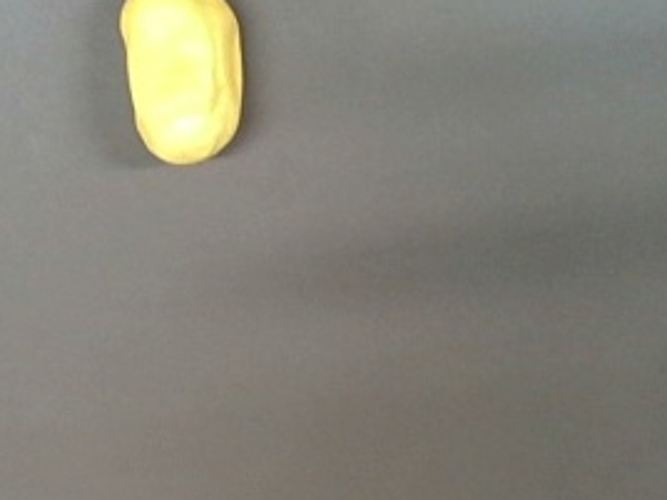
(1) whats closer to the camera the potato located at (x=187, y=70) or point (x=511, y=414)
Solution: the potato located at (x=187, y=70)
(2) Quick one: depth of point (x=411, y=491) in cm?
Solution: 57.9 cm
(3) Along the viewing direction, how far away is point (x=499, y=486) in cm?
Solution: 58.6 cm
